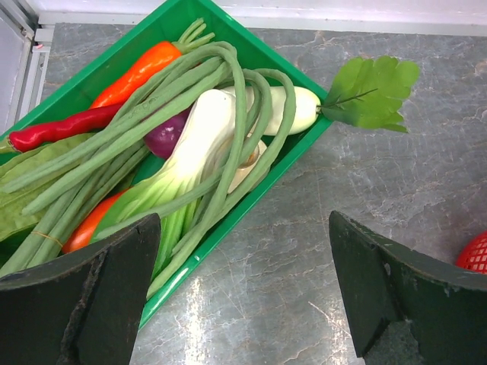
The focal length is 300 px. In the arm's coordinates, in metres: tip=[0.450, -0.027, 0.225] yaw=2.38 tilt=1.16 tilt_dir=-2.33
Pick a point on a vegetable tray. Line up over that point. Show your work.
Vegetable tray: pixel (171, 18)
Going straight down, the gripper lands at: (243, 251)
Gap right in the picture ≈ -0.090 m
Gap up in the picture ≈ 0.277 m
Picture right, in the arm's axes = (cos(yaw), sin(yaw)) = (cos(2.38), sin(2.38)) = (-0.724, 0.690)
Picture up, in the arm's axes = (-sin(yaw), cos(yaw)) = (-0.690, -0.724)
Move = gap right × picture right + gap up × picture up = -0.090 × (-0.724, 0.690) + 0.277 × (-0.690, -0.724) = (-0.126, -0.263) m
Target = tip + move = (0.450, -0.027) + (-0.126, -0.263) = (0.324, -0.290) m
Length of the move = √((-0.126)² + (-0.263)²) = 0.292 m
Lined up before moving (within 0.02 m)? 0.292 ≥ 0.02, so no
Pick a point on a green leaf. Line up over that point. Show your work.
Green leaf: pixel (369, 91)
Going straight down, the gripper lands at: (243, 251)
Gap right in the picture ≈ 0.119 m
Gap up in the picture ≈ 0.141 m
Picture right, in the arm's axes = (cos(yaw), sin(yaw)) = (cos(2.38), sin(2.38)) = (-0.724, 0.690)
Picture up, in the arm's axes = (-sin(yaw), cos(yaw)) = (-0.690, -0.724)
Move = gap right × picture right + gap up × picture up = 0.119 × (-0.724, 0.690) + 0.141 × (-0.690, -0.724) = (-0.183, -0.020) m
Target = tip + move = (0.450, -0.027) + (-0.183, -0.020) = (0.267, -0.047) m
Length of the move = √((-0.183)² + (-0.020)²) = 0.184 m
Lined up before moving (within 0.02 m)? 0.184 ≥ 0.02, so no
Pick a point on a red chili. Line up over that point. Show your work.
Red chili: pixel (26, 140)
Going straight down, the gripper lands at: (243, 251)
Gap right in the picture ≈ -0.220 m
Gap up in the picture ≈ 0.104 m
Picture right, in the arm's axes = (cos(yaw), sin(yaw)) = (cos(2.38), sin(2.38)) = (-0.724, 0.690)
Picture up, in the arm's axes = (-sin(yaw), cos(yaw)) = (-0.690, -0.724)
Move = gap right × picture right + gap up × picture up = -0.220 × (-0.724, 0.690) + 0.104 × (-0.690, -0.724) = (0.088, -0.227) m
Target = tip + move = (0.450, -0.027) + (0.088, -0.227) = (0.538, -0.254) m
Length of the move = √(0.088² + (-0.227)²) = 0.243 m
Lined up before moving (within 0.02 m)? 0.243 ≥ 0.02, so no
